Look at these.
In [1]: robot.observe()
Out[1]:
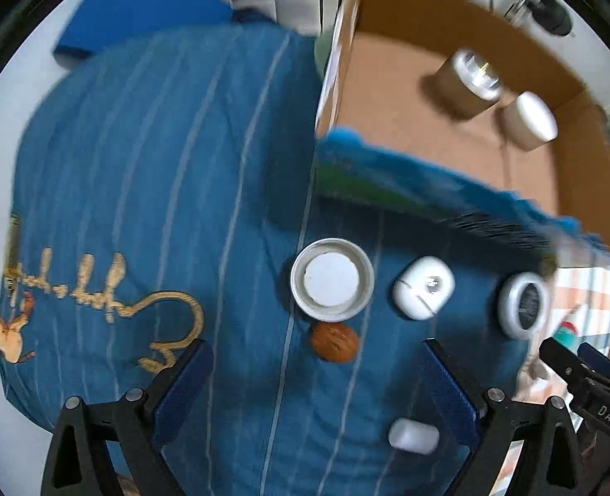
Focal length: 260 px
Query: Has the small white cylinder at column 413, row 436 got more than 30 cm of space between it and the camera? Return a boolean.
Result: false
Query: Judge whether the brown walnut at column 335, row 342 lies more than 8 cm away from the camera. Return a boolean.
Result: true
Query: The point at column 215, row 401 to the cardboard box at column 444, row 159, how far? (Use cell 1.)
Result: Approximately 33.7 cm.
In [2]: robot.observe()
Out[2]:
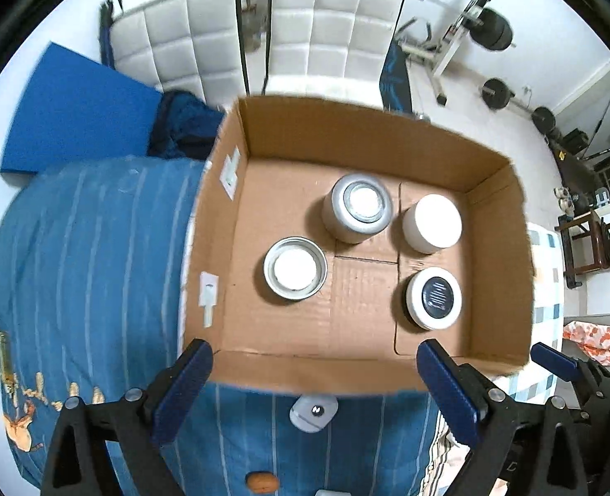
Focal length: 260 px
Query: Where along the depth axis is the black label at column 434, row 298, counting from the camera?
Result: The depth is 25.4 cm.
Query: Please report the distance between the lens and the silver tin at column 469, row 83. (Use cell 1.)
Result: Roughly 17.1 cm.
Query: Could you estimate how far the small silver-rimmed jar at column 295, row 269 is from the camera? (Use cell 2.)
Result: The camera is 26.3 cm from the small silver-rimmed jar at column 295, row 269.
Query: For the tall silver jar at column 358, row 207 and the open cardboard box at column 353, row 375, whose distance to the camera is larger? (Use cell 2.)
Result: I'd go with the tall silver jar.
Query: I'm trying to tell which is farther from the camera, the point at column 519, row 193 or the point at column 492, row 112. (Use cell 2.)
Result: It would be the point at column 492, row 112.
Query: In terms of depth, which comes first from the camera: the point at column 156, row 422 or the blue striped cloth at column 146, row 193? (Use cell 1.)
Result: Going with the point at column 156, row 422.
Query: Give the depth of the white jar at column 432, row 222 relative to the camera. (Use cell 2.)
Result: Estimated at 27.1 cm.
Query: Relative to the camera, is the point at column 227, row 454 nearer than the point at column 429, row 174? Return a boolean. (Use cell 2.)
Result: true
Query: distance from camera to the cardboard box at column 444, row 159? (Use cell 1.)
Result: It's roughly 22.0 cm from the lens.
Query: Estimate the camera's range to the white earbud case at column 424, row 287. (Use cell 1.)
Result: 20.0 cm, roughly.
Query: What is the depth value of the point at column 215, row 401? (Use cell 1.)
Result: Somewhere near 21.0 cm.
